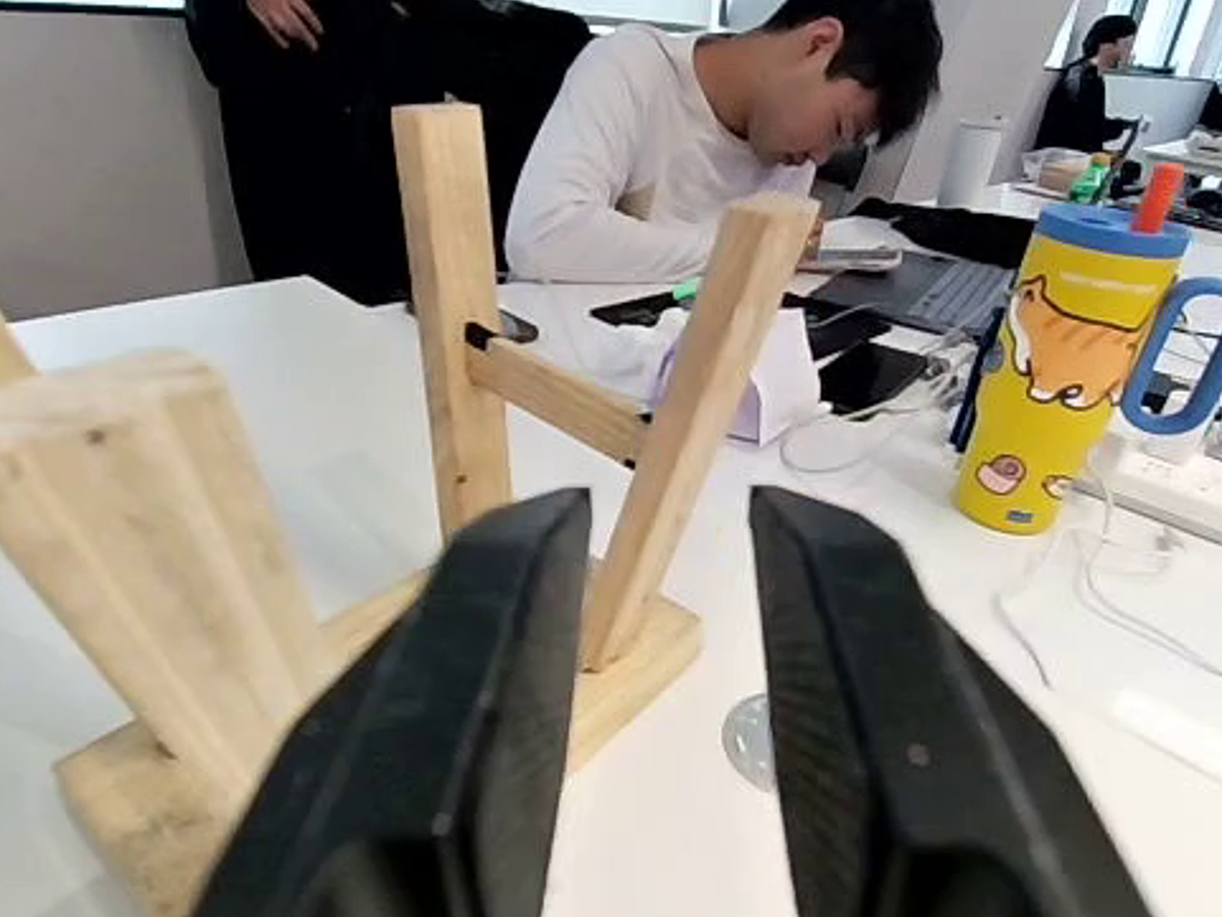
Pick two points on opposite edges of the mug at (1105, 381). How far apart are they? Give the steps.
Real size ≈ 19.8 cm
Edges: (1051, 523), (1166, 224)
Size in the image = √((1166 − 1051)² + (523 − 224)²) = 320 px
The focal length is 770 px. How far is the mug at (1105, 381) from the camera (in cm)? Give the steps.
Distance from the camera = focal length × real size ÷ size in the image = 770 × 19.8 ÷ 320 = 47.6 cm
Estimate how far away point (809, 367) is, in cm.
66.0
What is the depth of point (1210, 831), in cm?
33.7
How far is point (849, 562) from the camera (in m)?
0.07
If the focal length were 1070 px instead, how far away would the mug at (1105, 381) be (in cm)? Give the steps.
Distance from the camera = focal length × real size ÷ size in the image = 1070 × 19.8 ÷ 320 = 66.2 cm
